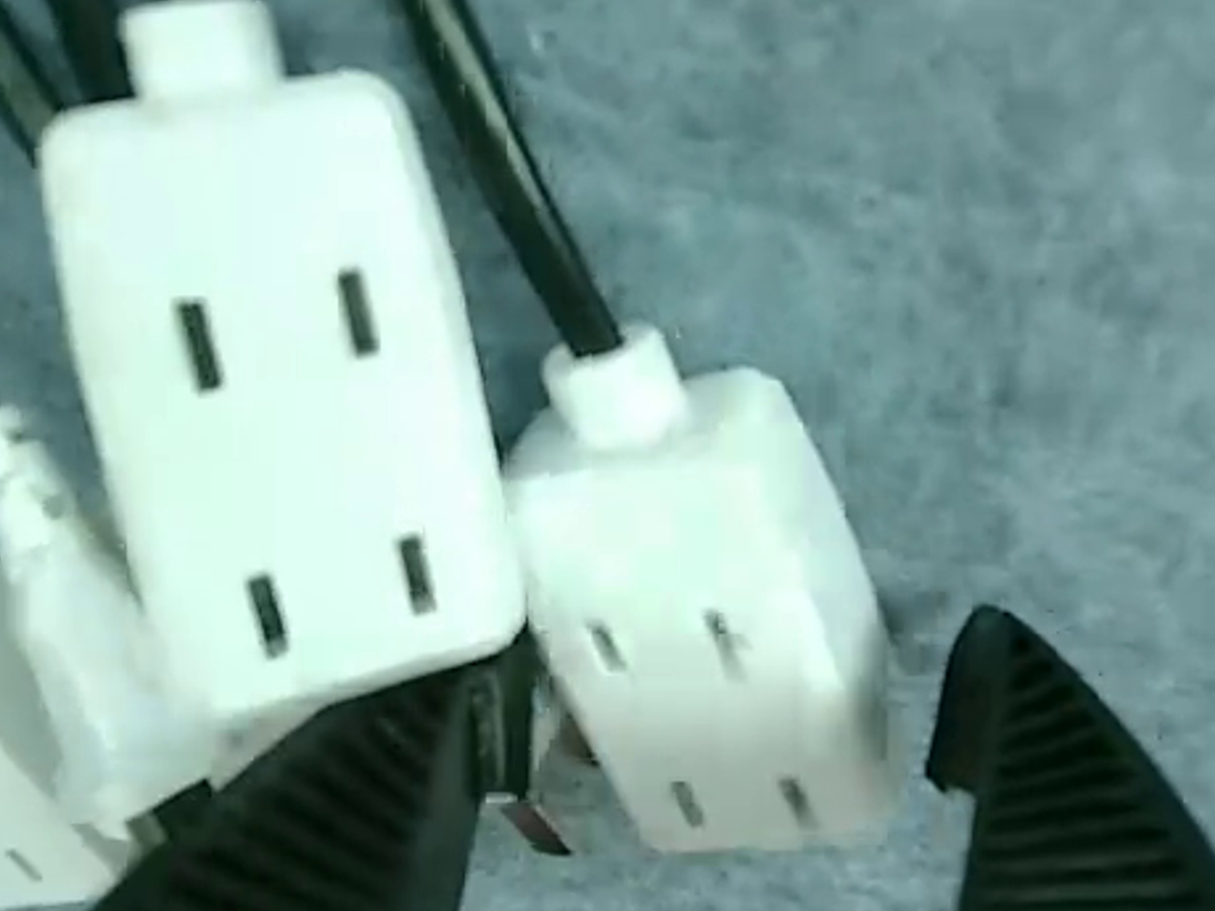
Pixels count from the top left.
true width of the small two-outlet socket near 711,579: 1.3 in
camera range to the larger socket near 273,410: 3.8 in
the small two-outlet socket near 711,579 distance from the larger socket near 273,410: 1.6 in
